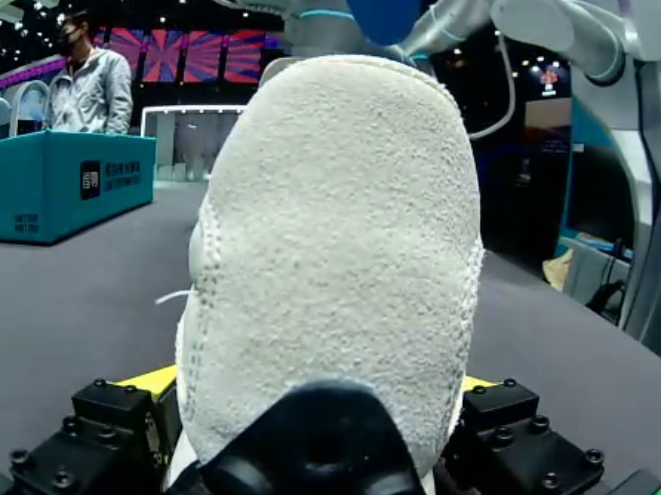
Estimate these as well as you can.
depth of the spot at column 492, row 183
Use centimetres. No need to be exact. 441
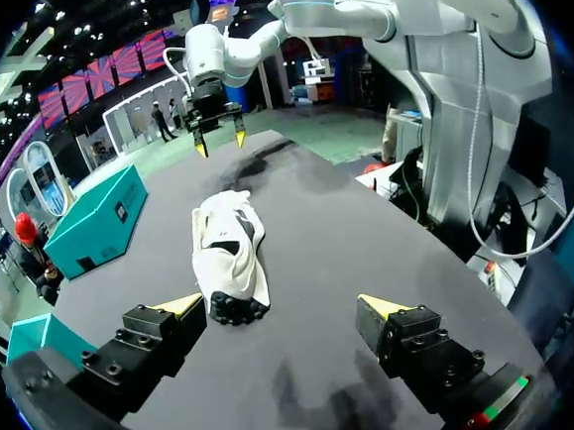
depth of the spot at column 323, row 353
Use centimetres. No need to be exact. 21
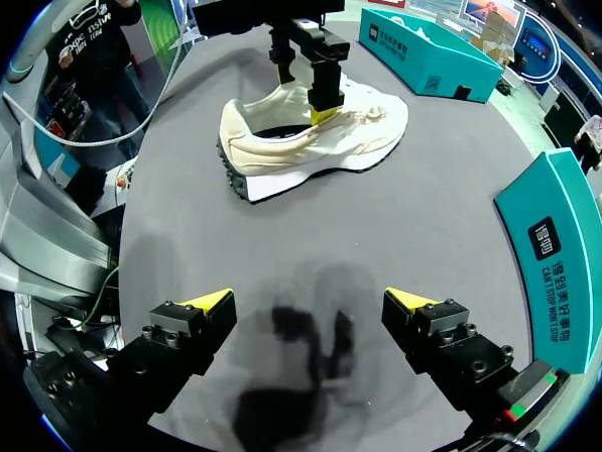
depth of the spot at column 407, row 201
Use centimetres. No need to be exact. 27
